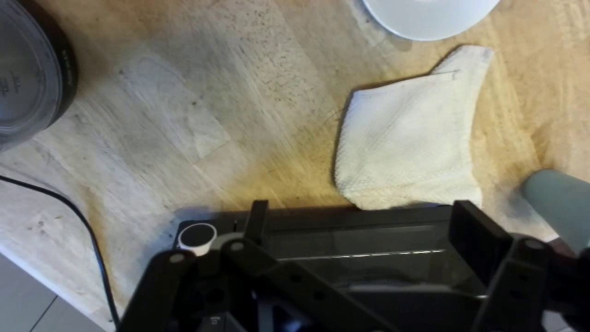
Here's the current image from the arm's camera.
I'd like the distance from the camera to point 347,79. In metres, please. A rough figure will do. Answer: 0.39
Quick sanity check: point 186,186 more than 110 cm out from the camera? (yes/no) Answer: no
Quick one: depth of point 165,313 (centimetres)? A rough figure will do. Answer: 8
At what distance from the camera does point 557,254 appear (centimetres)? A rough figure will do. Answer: 11
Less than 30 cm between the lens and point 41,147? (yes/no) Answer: no
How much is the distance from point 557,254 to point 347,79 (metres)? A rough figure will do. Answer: 0.30
